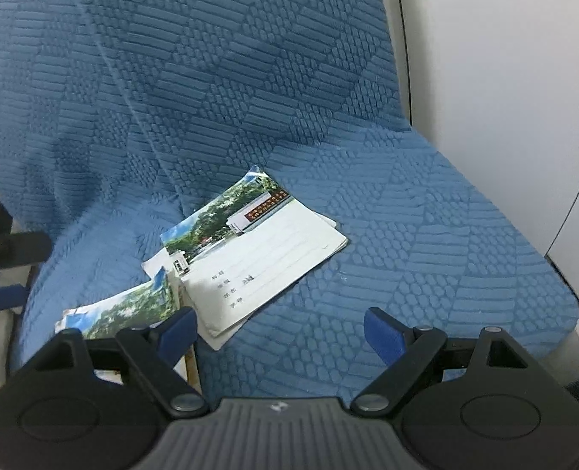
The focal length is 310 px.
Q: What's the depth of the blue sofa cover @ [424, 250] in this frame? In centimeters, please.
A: 28.8 cm
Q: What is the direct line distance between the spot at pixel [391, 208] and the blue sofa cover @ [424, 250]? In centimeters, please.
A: 6.4 cm
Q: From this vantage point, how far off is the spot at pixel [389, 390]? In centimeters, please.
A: 6.2 cm
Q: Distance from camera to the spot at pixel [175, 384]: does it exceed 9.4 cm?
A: Nope
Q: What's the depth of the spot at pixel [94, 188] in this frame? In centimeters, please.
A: 45.1 cm
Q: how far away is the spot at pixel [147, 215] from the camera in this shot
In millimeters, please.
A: 442 mm
